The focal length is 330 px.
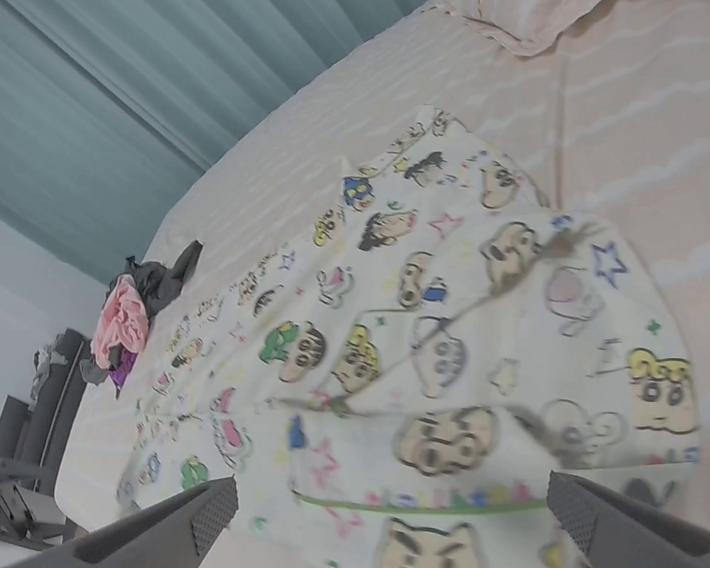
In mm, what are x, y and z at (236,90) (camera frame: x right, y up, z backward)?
(-567, 914, -1420)

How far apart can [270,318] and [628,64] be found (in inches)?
18.20

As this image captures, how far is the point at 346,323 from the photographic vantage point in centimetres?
27.2

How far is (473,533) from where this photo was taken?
0.11m

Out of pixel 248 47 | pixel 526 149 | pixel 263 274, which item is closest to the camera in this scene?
pixel 526 149

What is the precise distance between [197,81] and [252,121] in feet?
1.08

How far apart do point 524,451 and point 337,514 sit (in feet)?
0.34

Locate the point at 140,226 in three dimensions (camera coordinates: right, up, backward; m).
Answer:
(-1.378, 0.388, -1.931)

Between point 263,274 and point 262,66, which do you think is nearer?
point 263,274

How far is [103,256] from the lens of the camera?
6.842 ft

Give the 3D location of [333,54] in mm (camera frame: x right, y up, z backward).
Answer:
(-111, 1018, -1320)

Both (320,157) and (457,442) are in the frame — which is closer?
(457,442)

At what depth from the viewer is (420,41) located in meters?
0.64

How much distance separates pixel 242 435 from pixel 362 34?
5.156ft

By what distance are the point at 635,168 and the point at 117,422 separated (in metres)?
0.87

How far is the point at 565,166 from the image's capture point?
0.736ft

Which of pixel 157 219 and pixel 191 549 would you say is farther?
pixel 157 219

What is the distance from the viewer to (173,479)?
29.3 cm

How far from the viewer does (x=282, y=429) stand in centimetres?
23.1

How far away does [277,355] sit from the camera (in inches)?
12.31

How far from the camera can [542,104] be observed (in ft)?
0.91

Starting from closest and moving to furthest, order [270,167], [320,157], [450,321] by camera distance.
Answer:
[450,321], [320,157], [270,167]
